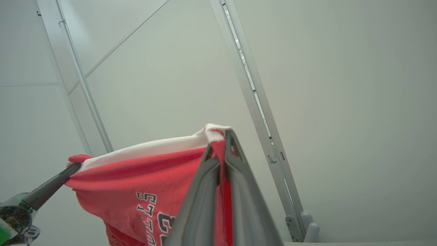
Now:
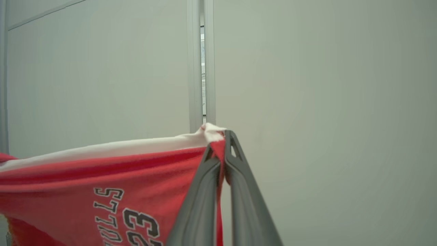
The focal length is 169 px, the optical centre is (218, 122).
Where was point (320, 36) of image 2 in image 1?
out of view
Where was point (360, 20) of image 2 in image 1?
out of view
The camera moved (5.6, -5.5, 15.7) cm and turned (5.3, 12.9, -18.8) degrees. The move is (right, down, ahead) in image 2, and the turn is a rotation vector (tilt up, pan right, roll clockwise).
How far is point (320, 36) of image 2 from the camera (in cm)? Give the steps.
Same point in image 1: out of view, so can't triangulate
Depth by eye ≈ 40.1 cm
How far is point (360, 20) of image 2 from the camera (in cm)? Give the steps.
Same point in image 1: out of view, so can't triangulate
Depth by eye ≈ 38.0 cm
